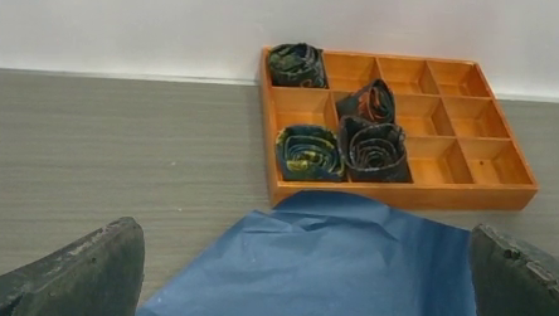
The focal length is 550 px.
range to the spot at x=387, y=203 - 0.673 meters
the spot at x=62, y=183/the spot at x=539, y=5 farther from lens - the spot at x=539, y=5
the spot at x=495, y=261 vs the spot at x=301, y=27 farther - the spot at x=301, y=27
depth offset the spot at x=321, y=4 relative to the spot at x=74, y=283 - 0.644 meters
Euclidean the spot at x=62, y=183–the spot at x=74, y=283 - 0.585 meters
spatial distance the spot at x=387, y=203 to the spot at x=321, y=4 - 0.290 meters
direct distance the spot at x=301, y=27–the spot at x=495, y=261 - 0.684 meters
